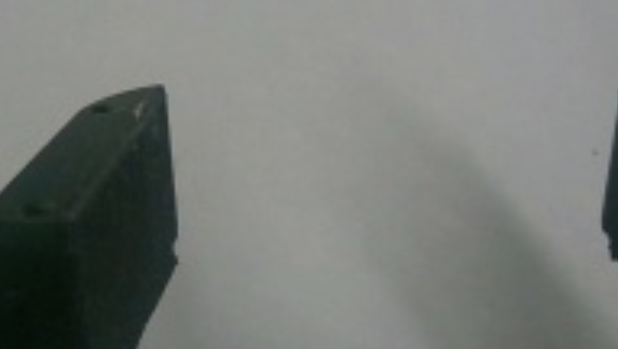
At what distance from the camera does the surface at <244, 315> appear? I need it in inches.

Approximately 5.5 inches

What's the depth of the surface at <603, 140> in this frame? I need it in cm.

Approximately 13.6 centimetres

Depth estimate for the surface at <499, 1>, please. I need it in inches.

Approximately 5.8 inches

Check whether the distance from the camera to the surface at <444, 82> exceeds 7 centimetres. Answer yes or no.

Yes

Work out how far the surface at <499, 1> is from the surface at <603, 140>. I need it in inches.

Approximately 1.5 inches

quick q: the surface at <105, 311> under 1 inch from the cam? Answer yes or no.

No

